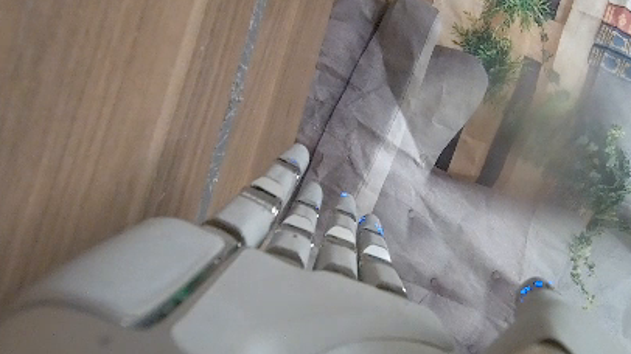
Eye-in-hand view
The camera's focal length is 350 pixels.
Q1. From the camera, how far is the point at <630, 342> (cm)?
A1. It's 46.7 centimeters away.

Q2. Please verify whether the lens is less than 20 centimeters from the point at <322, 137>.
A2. no

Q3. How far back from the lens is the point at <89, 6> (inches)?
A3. The camera is 5.6 inches from the point at <89, 6>.

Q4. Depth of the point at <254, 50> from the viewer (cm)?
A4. The camera is 29.8 centimeters from the point at <254, 50>.

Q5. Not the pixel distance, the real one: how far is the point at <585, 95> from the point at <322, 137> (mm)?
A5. About 405 millimeters apart.

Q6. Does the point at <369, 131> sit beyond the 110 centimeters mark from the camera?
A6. no

